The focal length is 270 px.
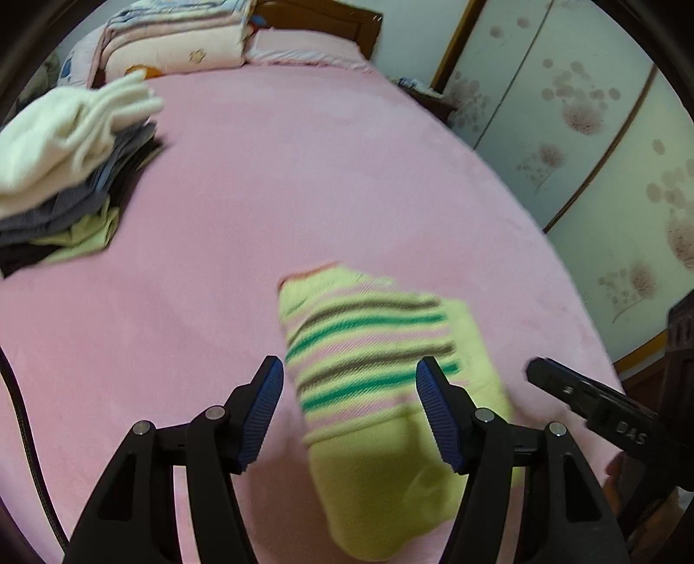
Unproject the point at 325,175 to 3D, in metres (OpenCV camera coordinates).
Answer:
(-0.029, -0.171, 0.359)

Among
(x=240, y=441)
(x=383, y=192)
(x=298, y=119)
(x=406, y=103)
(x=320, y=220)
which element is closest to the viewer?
(x=240, y=441)

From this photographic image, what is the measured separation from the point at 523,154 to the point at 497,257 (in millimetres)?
1132

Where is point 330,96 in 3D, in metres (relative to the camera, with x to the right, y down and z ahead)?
(-0.048, -0.586, 0.633)

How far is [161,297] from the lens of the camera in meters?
0.195

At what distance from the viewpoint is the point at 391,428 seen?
0.141 meters

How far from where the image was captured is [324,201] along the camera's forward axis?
1.059 ft

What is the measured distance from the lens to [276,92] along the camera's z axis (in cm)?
57.0

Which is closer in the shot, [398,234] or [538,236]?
[398,234]

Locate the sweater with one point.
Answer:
(372, 360)

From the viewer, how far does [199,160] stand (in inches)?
12.56

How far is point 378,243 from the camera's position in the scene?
303 millimetres

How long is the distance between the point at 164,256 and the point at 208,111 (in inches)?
17.36

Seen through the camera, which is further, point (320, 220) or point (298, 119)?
point (298, 119)

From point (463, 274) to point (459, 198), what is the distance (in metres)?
0.200

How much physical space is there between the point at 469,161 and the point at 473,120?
43.20 inches

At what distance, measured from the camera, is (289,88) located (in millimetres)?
614

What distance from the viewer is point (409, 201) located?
1.225 feet
